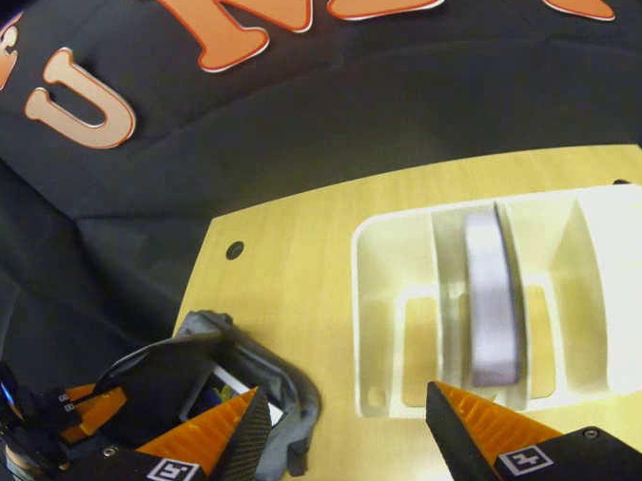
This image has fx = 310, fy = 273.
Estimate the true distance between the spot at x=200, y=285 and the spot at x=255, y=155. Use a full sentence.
A string stretched from the spot at x=200, y=285 to the spot at x=255, y=155 would measure 15.3 inches.
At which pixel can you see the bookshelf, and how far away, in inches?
x=389, y=299, 16.3 inches
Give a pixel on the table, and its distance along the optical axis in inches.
x=313, y=233, 25.6 inches
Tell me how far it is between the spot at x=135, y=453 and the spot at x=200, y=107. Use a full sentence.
The distance separating the spot at x=135, y=453 and the spot at x=200, y=107 is roughly 22.4 inches.
